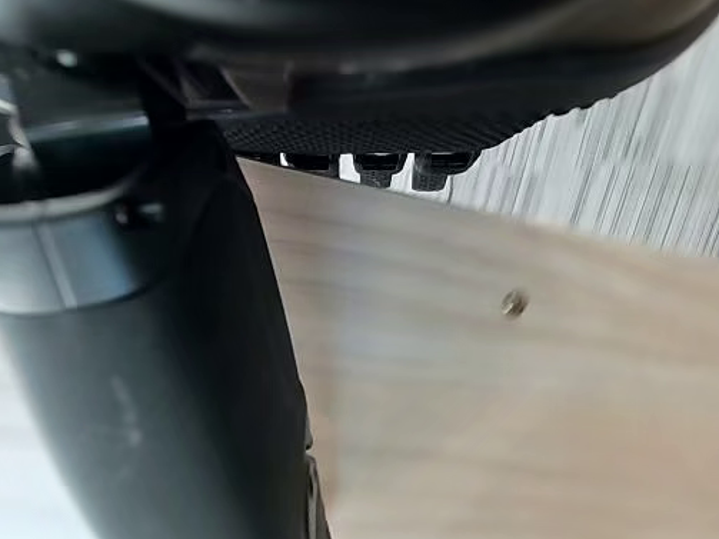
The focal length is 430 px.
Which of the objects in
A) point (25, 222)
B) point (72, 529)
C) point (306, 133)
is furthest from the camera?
point (72, 529)

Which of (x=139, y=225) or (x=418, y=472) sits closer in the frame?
(x=139, y=225)

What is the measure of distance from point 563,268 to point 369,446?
88 mm

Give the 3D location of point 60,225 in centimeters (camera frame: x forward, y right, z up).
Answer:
(4.3, -3.0, 0.4)

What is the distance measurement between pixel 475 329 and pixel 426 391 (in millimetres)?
26

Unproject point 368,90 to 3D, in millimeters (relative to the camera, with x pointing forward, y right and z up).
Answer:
(53, 1, 22)

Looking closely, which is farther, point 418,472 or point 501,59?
point 418,472

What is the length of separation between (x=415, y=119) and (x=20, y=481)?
0.138 meters

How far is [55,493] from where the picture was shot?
0.382 feet

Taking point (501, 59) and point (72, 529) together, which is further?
point (72, 529)

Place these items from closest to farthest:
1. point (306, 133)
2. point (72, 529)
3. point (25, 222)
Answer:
point (25, 222), point (306, 133), point (72, 529)

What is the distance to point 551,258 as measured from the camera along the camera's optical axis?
0.145 metres

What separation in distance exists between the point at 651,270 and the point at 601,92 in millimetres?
126

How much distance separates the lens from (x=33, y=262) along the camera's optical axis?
1.73 inches

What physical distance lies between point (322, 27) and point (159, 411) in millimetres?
47

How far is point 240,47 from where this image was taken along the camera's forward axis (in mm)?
47

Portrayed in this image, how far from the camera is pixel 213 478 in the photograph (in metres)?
0.057

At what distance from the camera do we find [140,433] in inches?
2.02

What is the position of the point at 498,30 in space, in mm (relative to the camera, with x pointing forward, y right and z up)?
(46, 14, 25)

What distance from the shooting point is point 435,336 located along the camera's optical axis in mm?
137

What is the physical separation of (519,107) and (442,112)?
1.1 cm

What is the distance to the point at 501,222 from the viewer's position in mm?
139

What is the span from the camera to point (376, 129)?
69 millimetres
